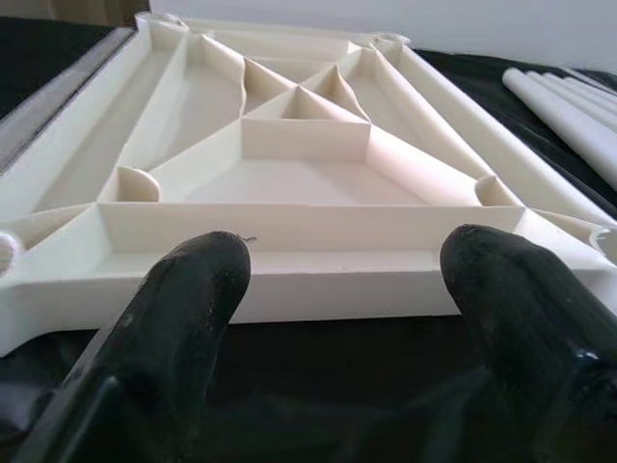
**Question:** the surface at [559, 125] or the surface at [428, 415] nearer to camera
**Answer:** The surface at [428, 415]

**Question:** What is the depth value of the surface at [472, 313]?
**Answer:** Approximately 3.3 in

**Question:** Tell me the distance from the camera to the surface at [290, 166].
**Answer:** Approximately 9.9 in

